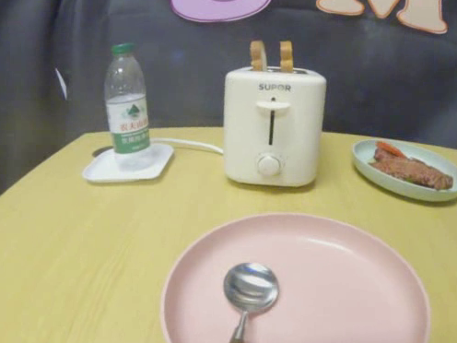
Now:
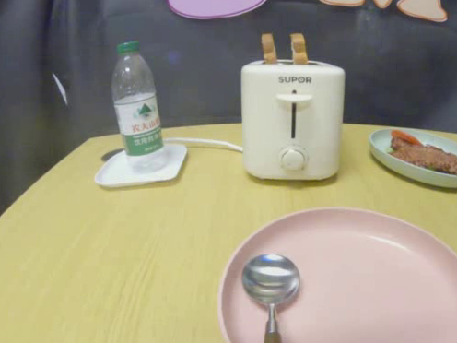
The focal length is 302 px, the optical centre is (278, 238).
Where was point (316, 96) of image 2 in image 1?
[294, 104]
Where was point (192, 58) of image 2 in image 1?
[190, 60]
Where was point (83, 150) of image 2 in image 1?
[75, 145]
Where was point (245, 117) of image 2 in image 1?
[226, 122]
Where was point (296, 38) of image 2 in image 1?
[284, 45]
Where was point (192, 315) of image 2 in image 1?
[152, 309]
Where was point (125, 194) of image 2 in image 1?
[109, 190]
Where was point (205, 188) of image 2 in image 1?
[183, 189]
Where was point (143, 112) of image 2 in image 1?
[131, 112]
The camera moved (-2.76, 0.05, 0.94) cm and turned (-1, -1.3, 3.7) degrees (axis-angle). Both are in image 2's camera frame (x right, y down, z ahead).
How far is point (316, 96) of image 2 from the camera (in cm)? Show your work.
Match in image 1: (294, 104)
Lens distortion: too large to triangulate
Depth by eye ≈ 31.1 cm
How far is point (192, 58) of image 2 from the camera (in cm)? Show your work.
Match in image 1: (190, 60)
Lens distortion: too large to triangulate
Depth by eye ≈ 59.4 cm
